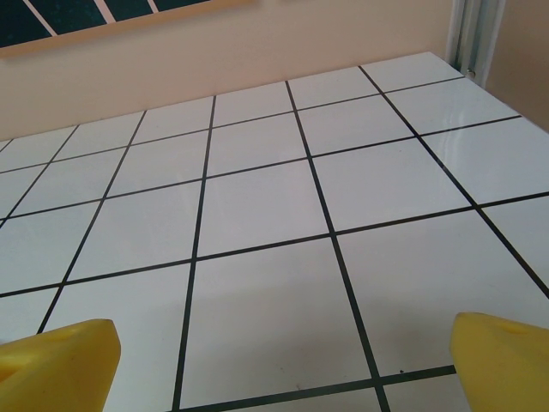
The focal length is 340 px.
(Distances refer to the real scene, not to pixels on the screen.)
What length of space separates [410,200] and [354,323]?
109mm

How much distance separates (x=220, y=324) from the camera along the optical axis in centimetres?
19.9

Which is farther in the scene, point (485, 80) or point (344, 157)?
point (485, 80)

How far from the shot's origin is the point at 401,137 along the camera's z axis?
31.0cm

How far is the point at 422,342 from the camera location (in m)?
0.171

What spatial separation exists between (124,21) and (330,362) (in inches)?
17.09

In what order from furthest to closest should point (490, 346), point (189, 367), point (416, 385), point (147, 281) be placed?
1. point (147, 281)
2. point (189, 367)
3. point (416, 385)
4. point (490, 346)

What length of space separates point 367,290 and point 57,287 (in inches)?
8.61

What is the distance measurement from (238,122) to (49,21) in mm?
255

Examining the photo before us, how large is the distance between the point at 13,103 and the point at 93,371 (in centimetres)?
51.5

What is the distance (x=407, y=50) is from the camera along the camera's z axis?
0.451 metres

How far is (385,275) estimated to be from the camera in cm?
20.3

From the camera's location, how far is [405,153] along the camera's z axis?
0.958 feet

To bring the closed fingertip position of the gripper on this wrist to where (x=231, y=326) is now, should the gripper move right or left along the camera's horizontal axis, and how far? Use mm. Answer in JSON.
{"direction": "left", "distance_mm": 27}

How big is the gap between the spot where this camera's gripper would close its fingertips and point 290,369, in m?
0.092

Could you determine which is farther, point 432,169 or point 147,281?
point 432,169

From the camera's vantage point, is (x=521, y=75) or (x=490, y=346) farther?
(x=521, y=75)

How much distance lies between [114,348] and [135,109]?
1.460 feet

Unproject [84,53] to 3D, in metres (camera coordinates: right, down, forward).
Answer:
(-0.238, -0.196, 0.421)

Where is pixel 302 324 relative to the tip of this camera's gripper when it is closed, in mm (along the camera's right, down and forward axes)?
(14, 30, 97)

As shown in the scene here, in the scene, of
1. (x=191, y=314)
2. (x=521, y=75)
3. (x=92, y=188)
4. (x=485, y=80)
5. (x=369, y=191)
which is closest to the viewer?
(x=191, y=314)

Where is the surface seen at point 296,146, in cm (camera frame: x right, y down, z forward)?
(2.2, -6.2, 33.1)

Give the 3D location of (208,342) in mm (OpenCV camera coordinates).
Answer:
(-37, 75, 192)

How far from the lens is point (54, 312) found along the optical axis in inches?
8.97

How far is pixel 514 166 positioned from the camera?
0.254 meters

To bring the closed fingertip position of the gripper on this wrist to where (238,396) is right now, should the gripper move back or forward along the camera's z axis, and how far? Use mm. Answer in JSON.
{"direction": "forward", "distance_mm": 73}

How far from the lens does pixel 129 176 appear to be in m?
0.345
